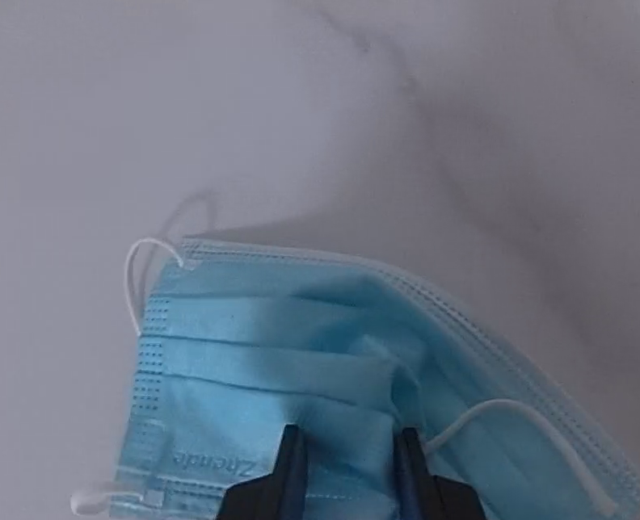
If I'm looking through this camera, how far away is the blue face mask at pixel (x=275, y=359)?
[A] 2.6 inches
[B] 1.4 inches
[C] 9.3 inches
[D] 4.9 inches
D
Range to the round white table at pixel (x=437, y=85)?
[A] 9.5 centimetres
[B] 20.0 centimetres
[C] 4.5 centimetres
B
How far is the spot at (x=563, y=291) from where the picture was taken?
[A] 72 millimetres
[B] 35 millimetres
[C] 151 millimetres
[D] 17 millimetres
C
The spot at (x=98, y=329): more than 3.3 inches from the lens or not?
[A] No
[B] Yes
B
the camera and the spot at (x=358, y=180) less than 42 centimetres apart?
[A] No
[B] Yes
B
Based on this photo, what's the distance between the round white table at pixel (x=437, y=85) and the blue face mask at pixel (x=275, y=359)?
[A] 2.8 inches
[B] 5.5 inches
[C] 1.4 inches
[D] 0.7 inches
B
